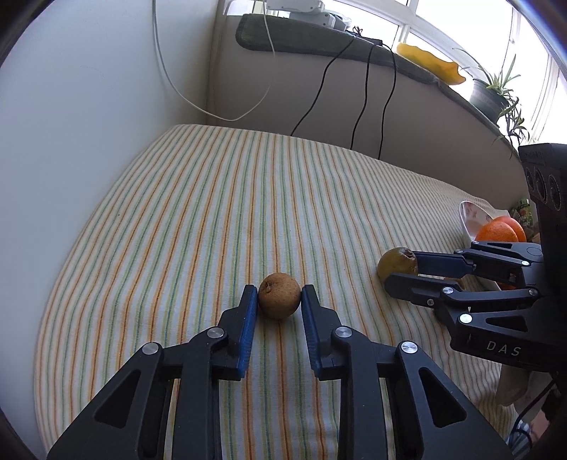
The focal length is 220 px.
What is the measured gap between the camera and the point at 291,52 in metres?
0.30

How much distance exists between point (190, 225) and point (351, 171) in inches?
7.67

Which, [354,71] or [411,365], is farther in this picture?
[354,71]

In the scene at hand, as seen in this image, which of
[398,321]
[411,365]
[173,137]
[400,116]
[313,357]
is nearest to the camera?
[411,365]

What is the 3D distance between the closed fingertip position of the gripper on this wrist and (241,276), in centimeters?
2.6

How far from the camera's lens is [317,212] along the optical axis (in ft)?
0.62

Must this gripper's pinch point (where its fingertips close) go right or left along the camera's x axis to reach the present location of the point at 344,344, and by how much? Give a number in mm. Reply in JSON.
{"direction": "right", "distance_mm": 24}

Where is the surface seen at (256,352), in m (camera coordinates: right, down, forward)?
(-0.013, 0.064, 0.106)

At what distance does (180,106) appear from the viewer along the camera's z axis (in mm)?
270

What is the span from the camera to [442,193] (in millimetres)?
290

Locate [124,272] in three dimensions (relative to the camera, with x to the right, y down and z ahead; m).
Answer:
(-0.104, 0.025, 0.118)

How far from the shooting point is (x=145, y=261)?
0.418 feet

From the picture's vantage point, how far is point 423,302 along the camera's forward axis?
107mm

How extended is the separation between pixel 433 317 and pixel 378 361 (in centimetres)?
11.6

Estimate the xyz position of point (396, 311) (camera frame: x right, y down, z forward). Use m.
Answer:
(0.087, 0.057, 0.138)

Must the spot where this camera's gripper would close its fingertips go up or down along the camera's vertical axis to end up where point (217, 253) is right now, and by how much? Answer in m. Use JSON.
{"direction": "up", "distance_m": 0.022}

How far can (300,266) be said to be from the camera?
14.9 cm

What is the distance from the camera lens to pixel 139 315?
103 millimetres

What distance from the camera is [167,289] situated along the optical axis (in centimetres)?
11.8

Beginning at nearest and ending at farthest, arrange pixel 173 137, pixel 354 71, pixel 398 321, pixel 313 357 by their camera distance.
1. pixel 313 357
2. pixel 398 321
3. pixel 173 137
4. pixel 354 71

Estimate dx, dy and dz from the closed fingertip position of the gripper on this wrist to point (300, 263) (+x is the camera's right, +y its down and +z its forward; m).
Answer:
(0.015, -0.015, 0.021)

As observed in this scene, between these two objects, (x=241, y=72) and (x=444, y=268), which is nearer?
(x=444, y=268)

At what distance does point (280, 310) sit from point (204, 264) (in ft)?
0.20

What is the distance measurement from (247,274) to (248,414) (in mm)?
87

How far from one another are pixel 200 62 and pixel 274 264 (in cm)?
38.1

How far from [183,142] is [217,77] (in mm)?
238

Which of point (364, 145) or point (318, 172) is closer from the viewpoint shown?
point (318, 172)
